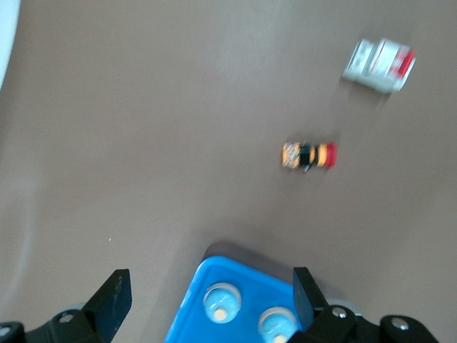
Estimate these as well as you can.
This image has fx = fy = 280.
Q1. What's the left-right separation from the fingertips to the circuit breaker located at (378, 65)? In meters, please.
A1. 0.202 meters right

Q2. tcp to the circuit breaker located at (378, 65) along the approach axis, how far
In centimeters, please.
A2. 20.6 centimeters

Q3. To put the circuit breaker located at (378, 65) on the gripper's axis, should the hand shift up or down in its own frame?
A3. up

